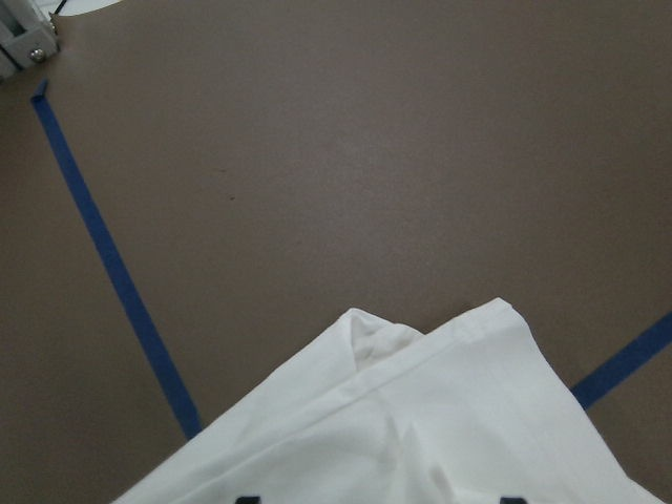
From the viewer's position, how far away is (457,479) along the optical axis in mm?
192

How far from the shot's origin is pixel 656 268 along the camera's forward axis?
0.751 feet

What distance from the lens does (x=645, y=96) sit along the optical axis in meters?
0.273

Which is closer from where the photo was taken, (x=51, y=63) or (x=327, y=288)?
(x=327, y=288)

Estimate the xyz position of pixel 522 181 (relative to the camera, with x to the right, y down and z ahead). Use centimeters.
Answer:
(9.9, -3.7, 25.9)

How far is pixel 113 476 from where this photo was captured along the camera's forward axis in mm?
221

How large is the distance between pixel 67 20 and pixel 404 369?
364 millimetres

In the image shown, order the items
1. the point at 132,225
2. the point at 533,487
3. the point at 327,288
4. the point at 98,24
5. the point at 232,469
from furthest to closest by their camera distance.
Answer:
the point at 98,24 → the point at 132,225 → the point at 327,288 → the point at 232,469 → the point at 533,487

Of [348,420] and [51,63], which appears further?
[51,63]

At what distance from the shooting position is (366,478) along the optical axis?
0.203 metres

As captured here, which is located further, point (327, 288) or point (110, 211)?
point (110, 211)

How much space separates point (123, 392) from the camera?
238 millimetres

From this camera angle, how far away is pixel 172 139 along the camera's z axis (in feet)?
1.004

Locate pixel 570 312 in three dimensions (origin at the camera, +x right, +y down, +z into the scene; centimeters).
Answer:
(10.8, 2.9, 22.6)

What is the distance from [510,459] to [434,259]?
0.097 metres

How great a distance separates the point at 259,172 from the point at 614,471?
0.225 meters

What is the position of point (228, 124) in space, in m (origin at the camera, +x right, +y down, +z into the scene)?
(-0.069, -0.079, 0.305)

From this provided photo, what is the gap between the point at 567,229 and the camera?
24.4 centimetres

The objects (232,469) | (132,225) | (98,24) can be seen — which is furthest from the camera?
(98,24)

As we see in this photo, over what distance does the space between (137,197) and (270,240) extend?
0.090 meters

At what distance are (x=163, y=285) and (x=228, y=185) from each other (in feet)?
0.224

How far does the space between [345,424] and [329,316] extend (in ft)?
0.170

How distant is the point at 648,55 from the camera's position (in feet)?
0.934
